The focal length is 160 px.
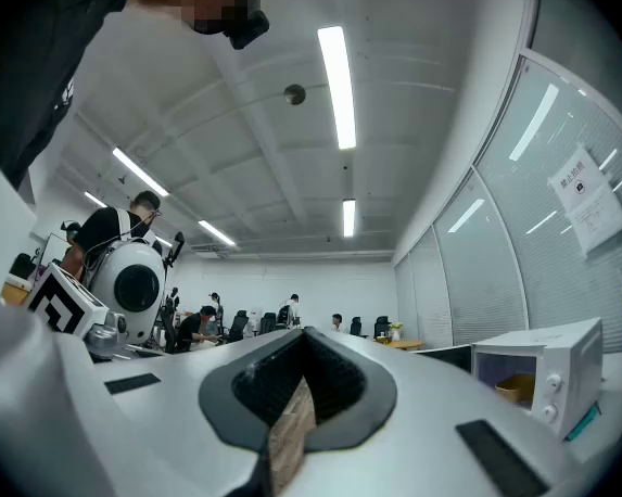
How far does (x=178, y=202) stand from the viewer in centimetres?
341.4

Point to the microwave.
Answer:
(538, 377)

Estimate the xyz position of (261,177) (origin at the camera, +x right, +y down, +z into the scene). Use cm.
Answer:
(-99.1, -142.5, 304.1)

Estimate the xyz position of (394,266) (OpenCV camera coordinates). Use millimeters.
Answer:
(2046, 438, 3780)

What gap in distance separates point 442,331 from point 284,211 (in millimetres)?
3892

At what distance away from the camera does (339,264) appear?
4358 mm

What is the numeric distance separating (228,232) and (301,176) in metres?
3.219

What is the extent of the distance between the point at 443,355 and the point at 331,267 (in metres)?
3.913

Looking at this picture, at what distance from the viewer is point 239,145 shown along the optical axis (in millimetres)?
2361

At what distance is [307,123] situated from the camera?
2.051 metres

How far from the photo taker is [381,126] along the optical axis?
195.1 cm

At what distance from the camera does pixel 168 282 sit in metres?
5.264

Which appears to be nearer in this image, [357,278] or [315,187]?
[315,187]

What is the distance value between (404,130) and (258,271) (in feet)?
15.368

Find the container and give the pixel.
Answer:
[516, 386]

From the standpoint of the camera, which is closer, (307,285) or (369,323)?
(369,323)

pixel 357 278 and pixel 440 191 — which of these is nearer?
pixel 440 191

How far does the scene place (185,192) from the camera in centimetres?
324.9

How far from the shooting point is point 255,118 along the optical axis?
196.0cm
